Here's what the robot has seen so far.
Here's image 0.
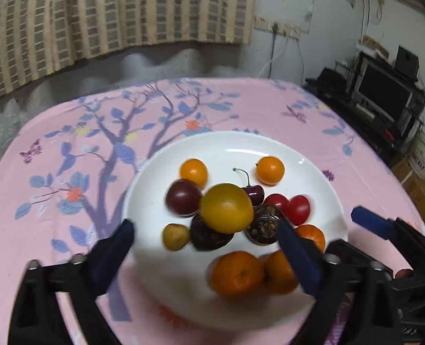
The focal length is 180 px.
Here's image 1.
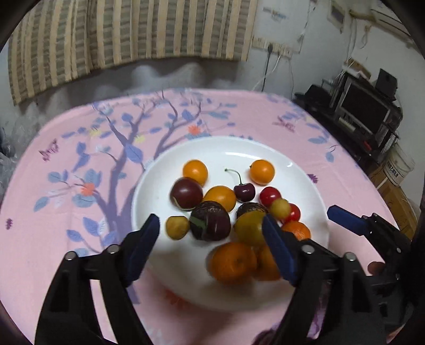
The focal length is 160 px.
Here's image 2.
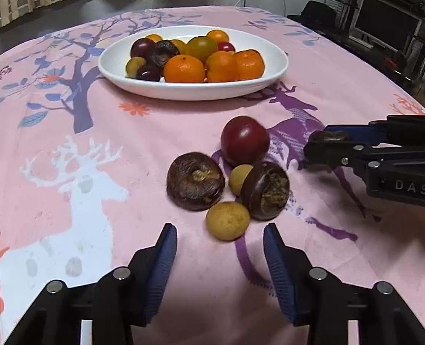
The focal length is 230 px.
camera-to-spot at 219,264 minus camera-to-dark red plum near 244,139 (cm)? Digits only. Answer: -2.9
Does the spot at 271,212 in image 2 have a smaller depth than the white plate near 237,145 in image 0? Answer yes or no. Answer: yes
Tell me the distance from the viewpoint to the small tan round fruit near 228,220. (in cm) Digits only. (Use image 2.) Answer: 13.3
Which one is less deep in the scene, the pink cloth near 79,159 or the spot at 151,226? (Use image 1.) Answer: spot at 151,226
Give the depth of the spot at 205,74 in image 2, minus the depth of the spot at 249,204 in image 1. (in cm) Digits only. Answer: 4.7
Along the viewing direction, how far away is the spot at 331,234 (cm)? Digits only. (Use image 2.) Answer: 15.0
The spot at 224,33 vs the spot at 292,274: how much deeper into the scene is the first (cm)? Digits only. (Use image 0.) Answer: 52.4
